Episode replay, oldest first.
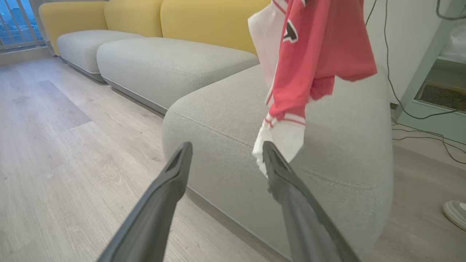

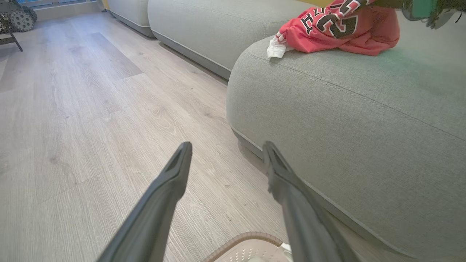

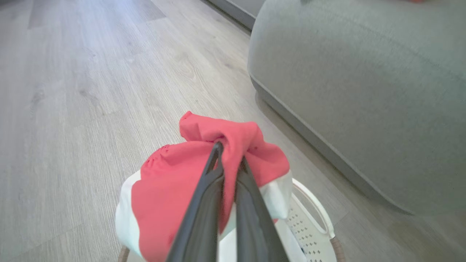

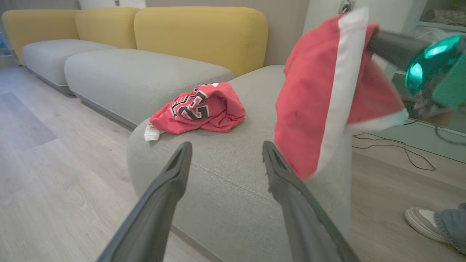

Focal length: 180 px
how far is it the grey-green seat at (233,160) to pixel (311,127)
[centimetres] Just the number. 19.9
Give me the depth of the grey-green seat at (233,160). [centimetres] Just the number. 36.5
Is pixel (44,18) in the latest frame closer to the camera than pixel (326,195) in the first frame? no
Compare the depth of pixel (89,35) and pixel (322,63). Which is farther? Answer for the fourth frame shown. pixel (89,35)
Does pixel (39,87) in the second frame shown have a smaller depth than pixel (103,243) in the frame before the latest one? no
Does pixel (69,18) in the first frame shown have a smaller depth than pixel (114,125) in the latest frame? no
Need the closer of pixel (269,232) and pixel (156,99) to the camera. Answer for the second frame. pixel (269,232)
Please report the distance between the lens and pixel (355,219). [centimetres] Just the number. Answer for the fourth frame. 64.0
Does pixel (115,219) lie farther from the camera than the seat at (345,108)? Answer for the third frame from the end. yes
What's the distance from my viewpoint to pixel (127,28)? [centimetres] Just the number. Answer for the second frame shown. 179.1
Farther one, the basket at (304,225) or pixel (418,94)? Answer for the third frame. basket at (304,225)
